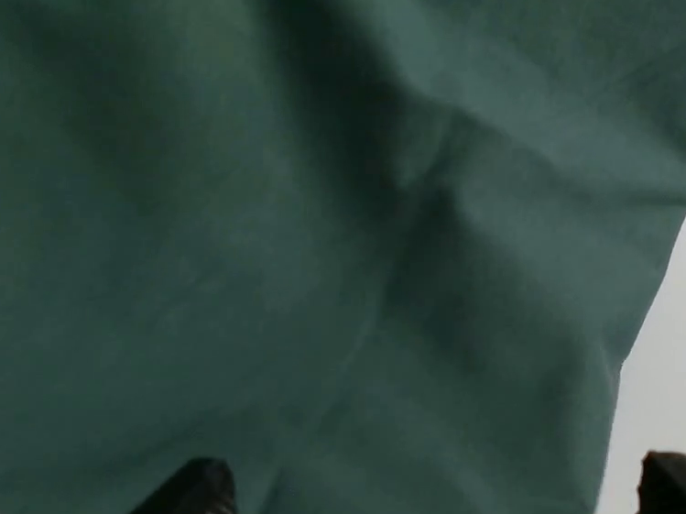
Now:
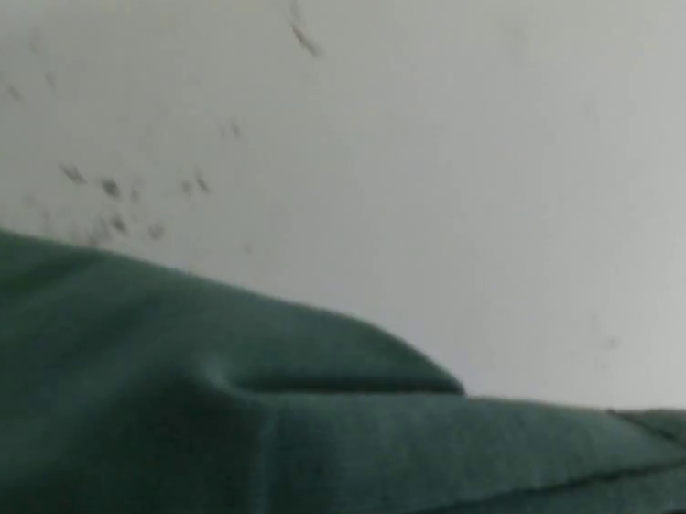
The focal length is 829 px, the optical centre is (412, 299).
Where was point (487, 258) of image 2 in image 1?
out of view
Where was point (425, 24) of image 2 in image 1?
out of view
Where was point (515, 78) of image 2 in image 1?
out of view
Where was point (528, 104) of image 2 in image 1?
out of view
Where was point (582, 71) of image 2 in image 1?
out of view
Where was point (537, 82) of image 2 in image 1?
out of view
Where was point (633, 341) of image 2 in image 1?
out of view
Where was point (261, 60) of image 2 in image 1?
out of view
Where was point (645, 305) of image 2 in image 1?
out of view
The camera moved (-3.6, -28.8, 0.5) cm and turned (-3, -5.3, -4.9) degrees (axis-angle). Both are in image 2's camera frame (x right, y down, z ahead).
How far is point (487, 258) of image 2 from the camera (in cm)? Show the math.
In image 1: out of view, so can't triangulate
Depth ≈ 24.1 cm
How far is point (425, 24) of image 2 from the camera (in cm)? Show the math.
In image 1: out of view, so can't triangulate
Depth ≈ 23.5 cm
